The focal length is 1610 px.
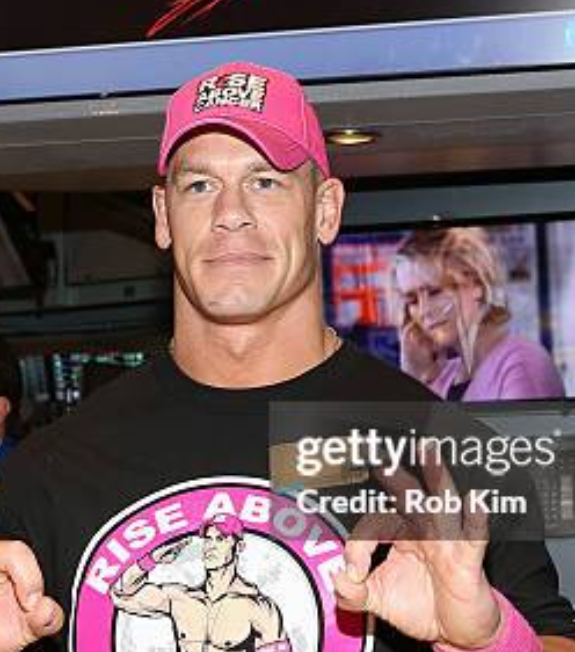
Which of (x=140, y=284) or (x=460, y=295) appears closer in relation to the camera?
(x=460, y=295)

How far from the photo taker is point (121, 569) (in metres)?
1.87

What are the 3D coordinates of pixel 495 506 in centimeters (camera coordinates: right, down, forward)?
(19, 17, 153)

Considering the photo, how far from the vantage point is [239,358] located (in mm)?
1962

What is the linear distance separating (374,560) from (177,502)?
0.24 m

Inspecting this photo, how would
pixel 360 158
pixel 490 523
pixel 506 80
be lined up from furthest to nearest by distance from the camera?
pixel 360 158
pixel 506 80
pixel 490 523

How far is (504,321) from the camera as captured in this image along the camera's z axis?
4372 millimetres

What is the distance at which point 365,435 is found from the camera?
4.99 ft

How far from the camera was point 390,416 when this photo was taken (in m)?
1.53

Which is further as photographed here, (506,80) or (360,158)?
(360,158)

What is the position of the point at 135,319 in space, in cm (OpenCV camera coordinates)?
(-78, -4, 822)

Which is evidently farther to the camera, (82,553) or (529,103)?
(529,103)

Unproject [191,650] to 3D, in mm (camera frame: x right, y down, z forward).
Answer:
(-108, 361, 1814)

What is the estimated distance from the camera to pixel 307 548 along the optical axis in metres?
1.87

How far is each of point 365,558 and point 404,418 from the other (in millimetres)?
136

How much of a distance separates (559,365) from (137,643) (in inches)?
105

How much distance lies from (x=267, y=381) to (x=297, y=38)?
1567 mm

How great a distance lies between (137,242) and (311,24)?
191 inches

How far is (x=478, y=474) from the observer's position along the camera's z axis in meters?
1.52

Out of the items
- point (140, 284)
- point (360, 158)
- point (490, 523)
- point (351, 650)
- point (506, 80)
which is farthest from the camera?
point (140, 284)

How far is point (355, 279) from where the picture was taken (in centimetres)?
450

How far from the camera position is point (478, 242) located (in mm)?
4455

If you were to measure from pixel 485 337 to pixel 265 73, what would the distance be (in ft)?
7.89
